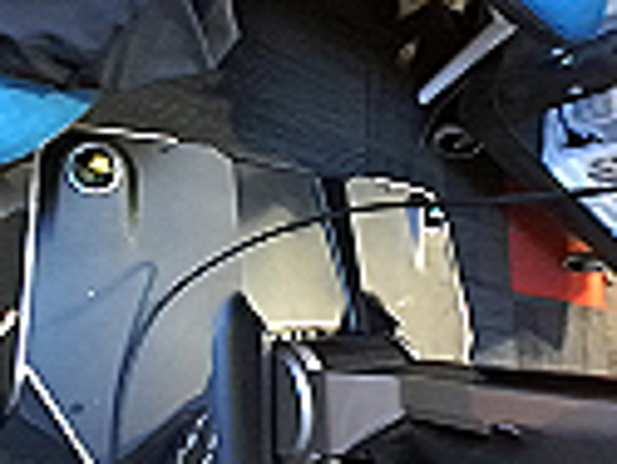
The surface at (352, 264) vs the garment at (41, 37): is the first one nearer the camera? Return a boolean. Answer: False
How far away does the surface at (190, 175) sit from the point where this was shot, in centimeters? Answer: Maybe 52.6 cm.
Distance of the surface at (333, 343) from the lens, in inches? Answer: I'd estimate 19.3 in.
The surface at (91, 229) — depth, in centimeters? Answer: It's roughly 43.3 cm from the lens.
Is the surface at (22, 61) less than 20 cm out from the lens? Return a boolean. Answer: False
